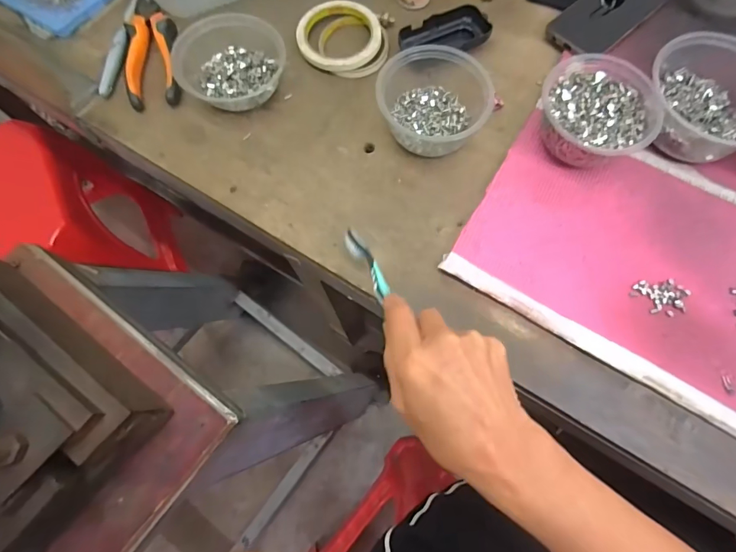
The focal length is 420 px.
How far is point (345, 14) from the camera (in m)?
0.489
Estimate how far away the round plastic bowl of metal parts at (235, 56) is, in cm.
45.5
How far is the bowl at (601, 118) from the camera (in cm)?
43.6
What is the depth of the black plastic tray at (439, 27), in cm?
50.6
